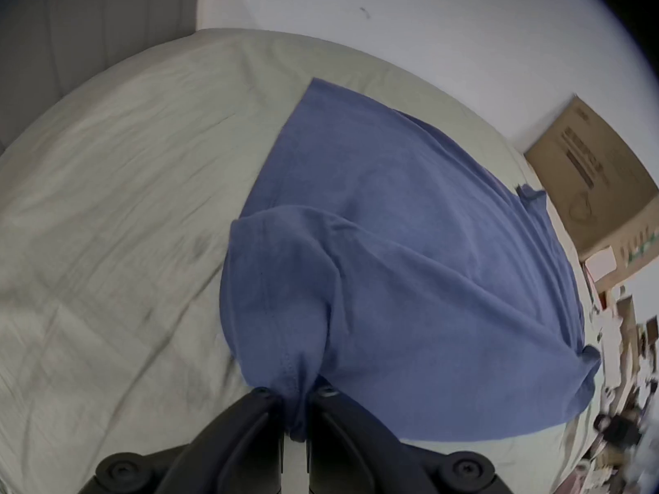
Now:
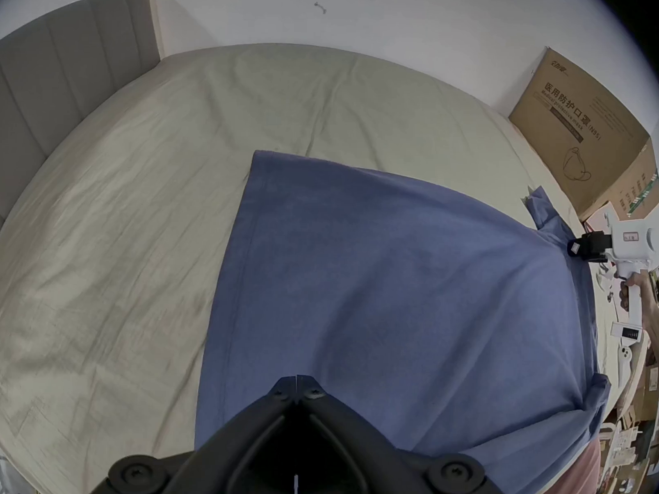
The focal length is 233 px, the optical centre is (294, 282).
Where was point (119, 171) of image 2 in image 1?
[137, 110]
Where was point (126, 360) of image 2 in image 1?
[96, 303]
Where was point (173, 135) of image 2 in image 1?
[201, 87]
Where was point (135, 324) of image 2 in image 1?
[116, 261]
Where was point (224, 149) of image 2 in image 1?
[253, 107]
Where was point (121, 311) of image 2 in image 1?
[104, 244]
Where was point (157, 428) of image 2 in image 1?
[119, 396]
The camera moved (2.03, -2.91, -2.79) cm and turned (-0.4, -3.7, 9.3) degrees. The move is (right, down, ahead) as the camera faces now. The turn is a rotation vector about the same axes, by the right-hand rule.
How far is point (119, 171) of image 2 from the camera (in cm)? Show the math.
Same point in image 1: (137, 110)
Lens distortion: too large to triangulate
Depth by eye ≈ 21.7 cm
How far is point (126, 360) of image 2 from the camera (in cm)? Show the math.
Same point in image 1: (96, 303)
Lens distortion: too large to triangulate
Depth by eye ≈ 14.0 cm
